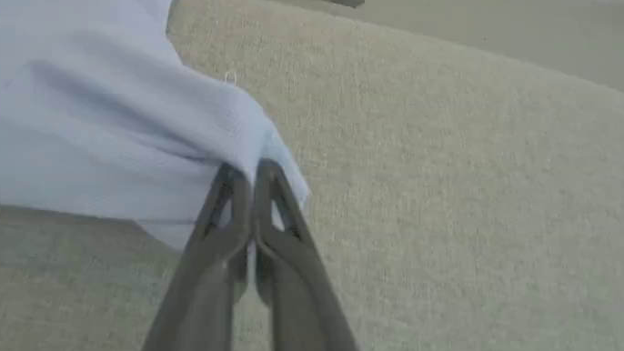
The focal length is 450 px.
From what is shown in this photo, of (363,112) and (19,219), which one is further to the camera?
(363,112)

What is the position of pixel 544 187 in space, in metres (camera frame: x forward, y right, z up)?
(0.254, 0.118, -0.005)

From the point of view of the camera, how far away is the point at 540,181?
255mm

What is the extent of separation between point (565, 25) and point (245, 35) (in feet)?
2.985

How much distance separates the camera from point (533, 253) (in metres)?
0.233

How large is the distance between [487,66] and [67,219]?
25.5 centimetres

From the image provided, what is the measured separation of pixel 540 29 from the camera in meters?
0.912

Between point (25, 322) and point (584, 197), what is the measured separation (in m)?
0.269

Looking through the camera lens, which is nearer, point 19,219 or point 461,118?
point 19,219

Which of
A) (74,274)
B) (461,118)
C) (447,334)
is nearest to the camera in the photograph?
(74,274)

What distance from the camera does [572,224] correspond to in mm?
249

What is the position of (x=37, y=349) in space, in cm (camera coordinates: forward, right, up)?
(14.3, -9.2, -5.9)

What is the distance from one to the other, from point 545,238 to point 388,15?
643mm

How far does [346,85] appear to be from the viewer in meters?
0.242

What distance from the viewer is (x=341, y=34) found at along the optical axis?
26.8cm

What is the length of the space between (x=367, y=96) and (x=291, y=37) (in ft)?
0.177

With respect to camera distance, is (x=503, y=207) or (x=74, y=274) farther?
(x=503, y=207)

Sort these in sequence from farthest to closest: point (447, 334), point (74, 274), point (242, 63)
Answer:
1. point (242, 63)
2. point (447, 334)
3. point (74, 274)

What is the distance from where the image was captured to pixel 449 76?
0.894ft

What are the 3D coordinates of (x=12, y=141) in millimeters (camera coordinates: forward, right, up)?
(135, -100, 11)

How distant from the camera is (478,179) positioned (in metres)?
0.241

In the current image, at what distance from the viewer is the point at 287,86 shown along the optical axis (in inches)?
8.97

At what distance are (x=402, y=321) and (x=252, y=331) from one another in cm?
6.5
